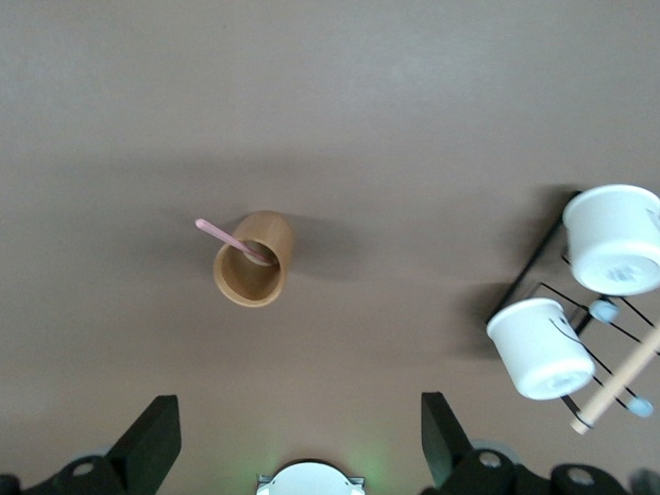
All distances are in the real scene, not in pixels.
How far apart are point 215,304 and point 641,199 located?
0.545 metres

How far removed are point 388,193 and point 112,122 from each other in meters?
0.367

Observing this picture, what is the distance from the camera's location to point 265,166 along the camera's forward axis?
536mm

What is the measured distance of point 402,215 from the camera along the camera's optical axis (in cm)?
55.6

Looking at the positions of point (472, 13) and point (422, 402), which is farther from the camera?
point (472, 13)

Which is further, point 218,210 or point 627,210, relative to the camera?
point 218,210

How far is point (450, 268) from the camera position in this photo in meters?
0.580

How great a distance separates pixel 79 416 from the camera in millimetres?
676

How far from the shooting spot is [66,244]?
57.5 centimetres

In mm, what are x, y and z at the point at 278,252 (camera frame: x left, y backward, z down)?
(58, -465, 5)

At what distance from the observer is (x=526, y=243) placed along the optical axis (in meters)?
0.566

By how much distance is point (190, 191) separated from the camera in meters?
0.548

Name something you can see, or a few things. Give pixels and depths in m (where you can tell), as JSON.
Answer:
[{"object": "chopstick", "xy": [231, 239], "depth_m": 0.416}, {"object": "white cups", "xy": [539, 347], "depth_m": 0.455}, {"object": "brown cup", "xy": [253, 262]}]

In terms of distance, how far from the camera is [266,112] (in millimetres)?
514

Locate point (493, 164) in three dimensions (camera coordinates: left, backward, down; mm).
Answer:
(-212, -531, -108)

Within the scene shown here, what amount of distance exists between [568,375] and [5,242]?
74.7 centimetres

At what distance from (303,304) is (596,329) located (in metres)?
0.435

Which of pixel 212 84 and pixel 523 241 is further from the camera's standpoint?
pixel 523 241
